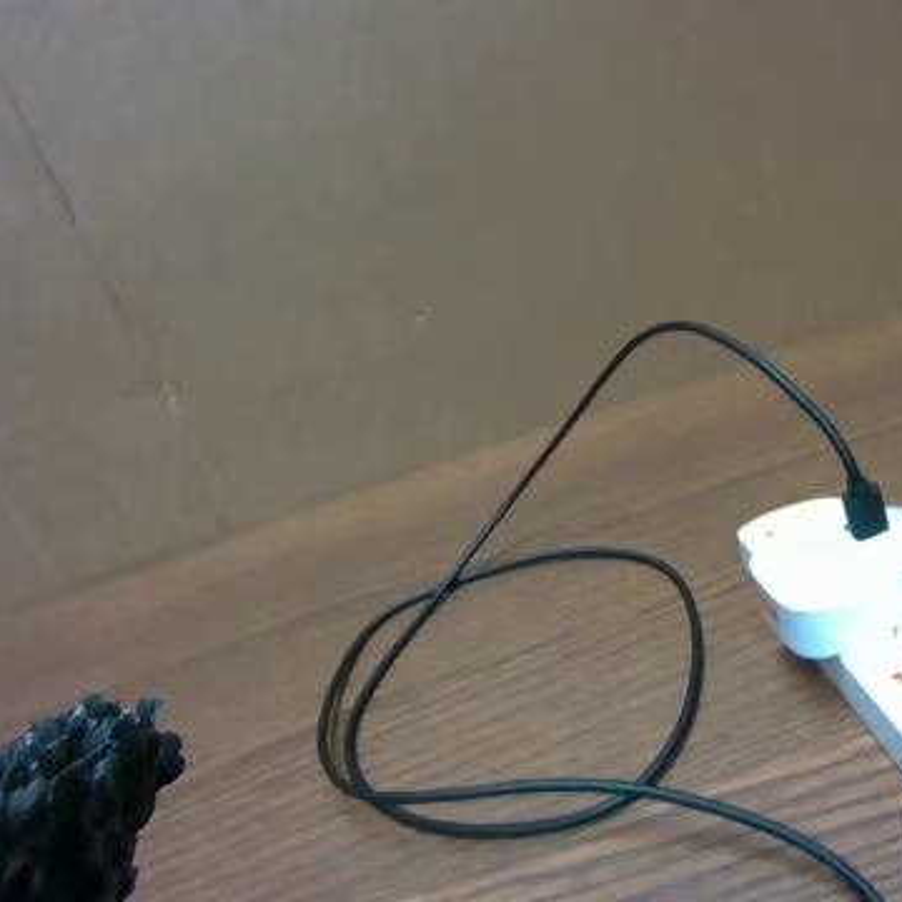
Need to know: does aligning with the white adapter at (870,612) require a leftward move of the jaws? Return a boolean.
false
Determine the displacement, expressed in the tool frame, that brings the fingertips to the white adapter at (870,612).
117 mm to the right, then 108 mm down, then 175 mm forward
